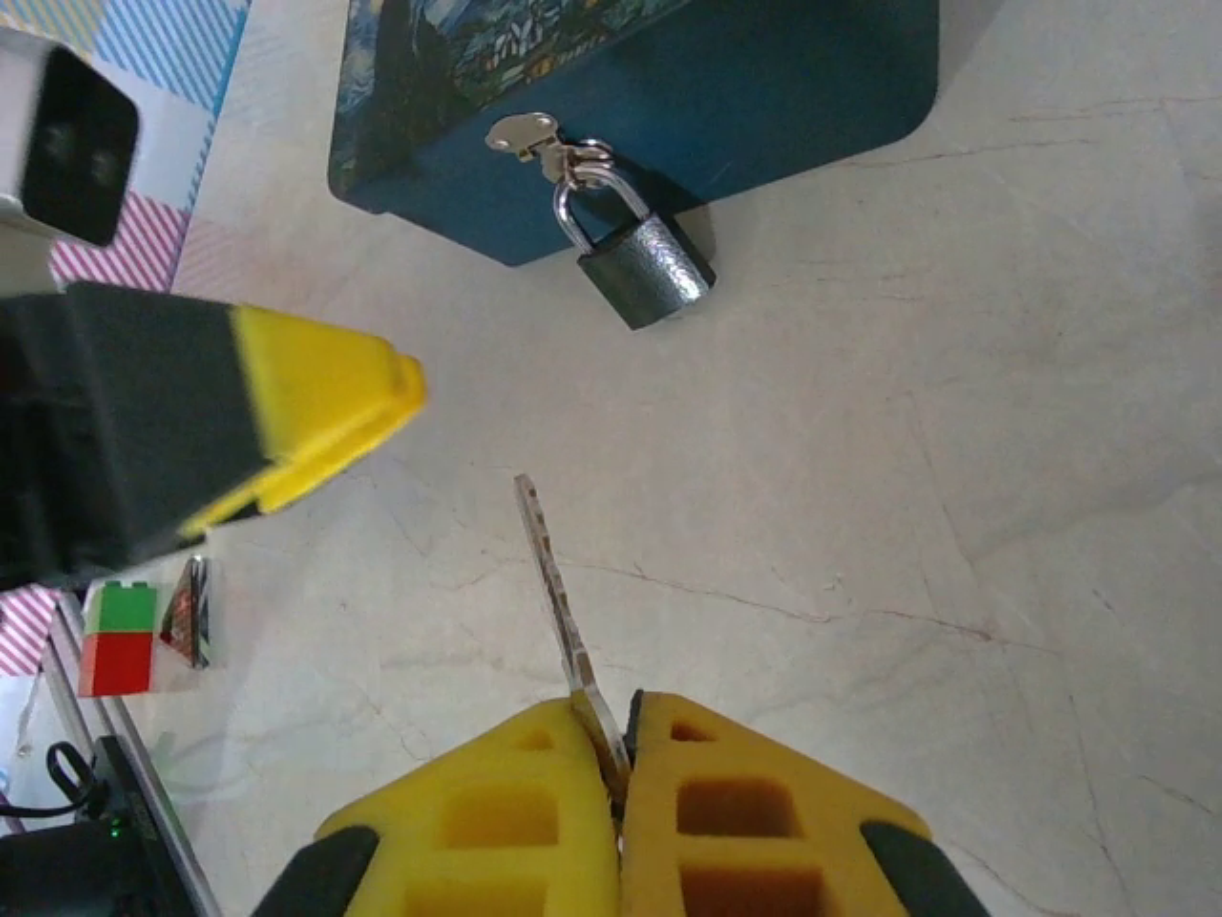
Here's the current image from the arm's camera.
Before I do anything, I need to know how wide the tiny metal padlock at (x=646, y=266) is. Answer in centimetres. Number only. 2.7
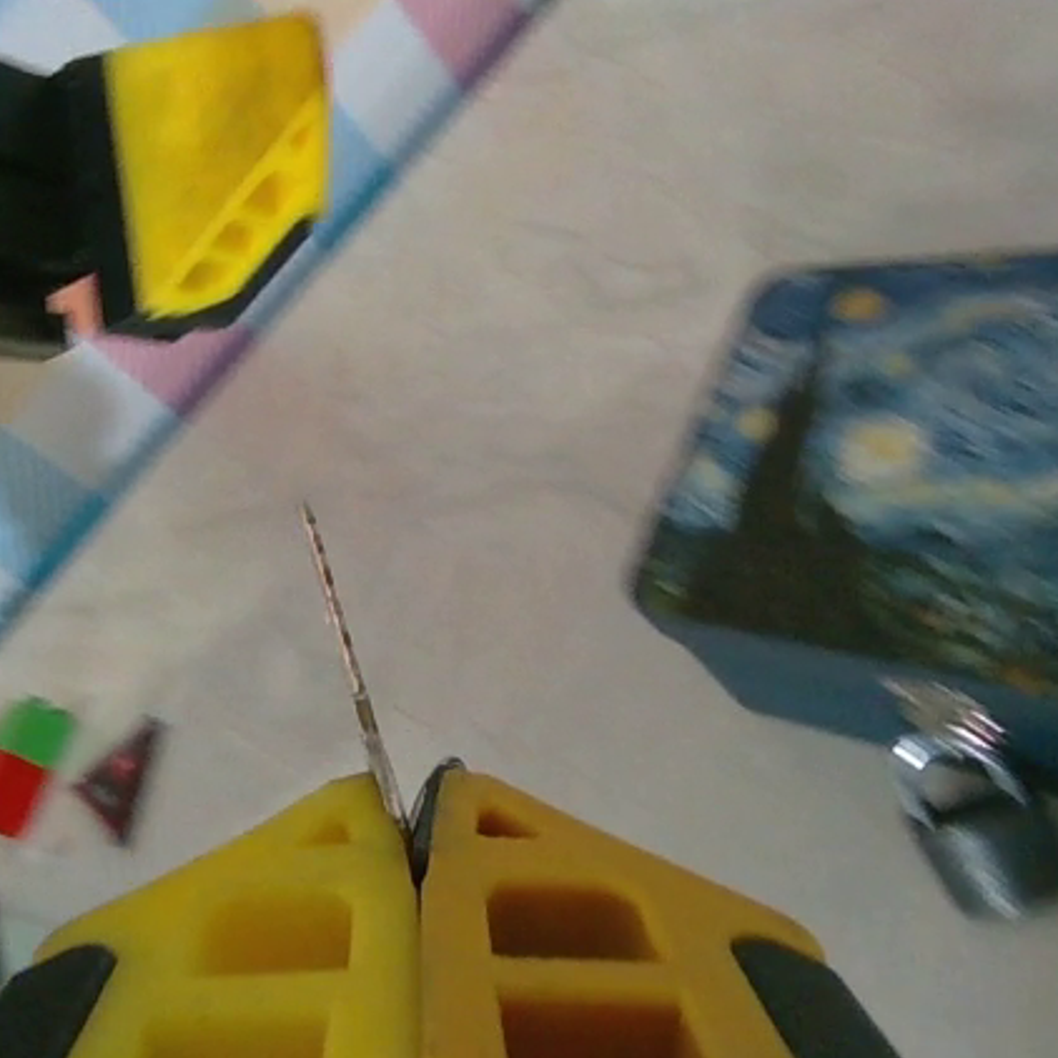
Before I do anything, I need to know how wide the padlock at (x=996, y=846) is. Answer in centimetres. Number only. 2.9
